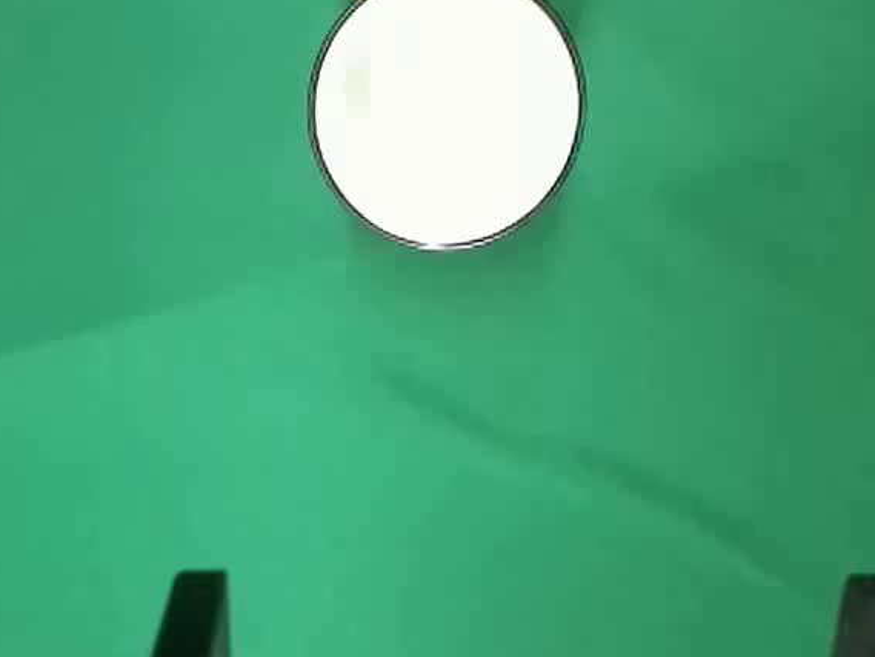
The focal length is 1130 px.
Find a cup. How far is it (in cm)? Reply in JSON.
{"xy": [488, 157], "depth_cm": 41.0}
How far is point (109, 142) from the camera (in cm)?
50.4
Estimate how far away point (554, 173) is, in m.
0.399
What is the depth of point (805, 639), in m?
0.586
